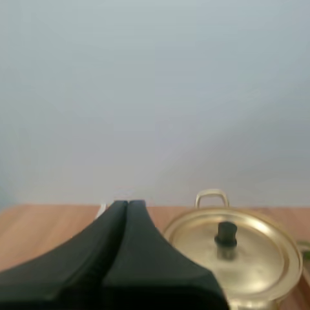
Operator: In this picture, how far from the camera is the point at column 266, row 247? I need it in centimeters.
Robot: 31.3 centimeters.
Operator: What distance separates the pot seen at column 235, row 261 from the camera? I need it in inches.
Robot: 11.3 inches.
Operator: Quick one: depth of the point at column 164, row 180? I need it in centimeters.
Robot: 51.3 centimeters.
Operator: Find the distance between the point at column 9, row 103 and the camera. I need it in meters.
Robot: 0.475 meters.
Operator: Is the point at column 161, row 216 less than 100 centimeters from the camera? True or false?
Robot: True.
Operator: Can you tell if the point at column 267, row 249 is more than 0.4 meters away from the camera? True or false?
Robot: False.
